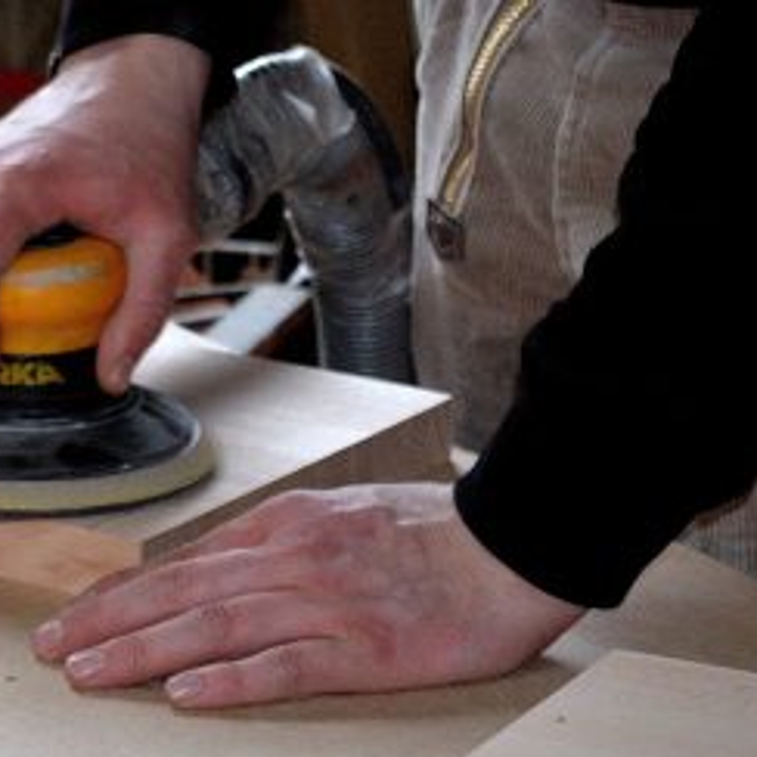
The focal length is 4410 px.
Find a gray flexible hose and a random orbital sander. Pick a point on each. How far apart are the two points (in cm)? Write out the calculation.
Gray flexible hose: pixel (321, 200), depth ≈ 218.3 cm
Random orbital sander: pixel (32, 407), depth ≈ 187.0 cm
Gap in the image plane ≈ 18.4 cm
Depth gap = 218.3 − 187.0 = 31.3 cm
Straight-line distance = √(gap in the image plane² + depth gap²) = √(18.4² + 31.3²) = 36.3 cm
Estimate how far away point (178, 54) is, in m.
2.10
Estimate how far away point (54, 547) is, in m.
1.81
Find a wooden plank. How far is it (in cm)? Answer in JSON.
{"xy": [82, 547], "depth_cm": 180.6}
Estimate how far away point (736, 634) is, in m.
1.75
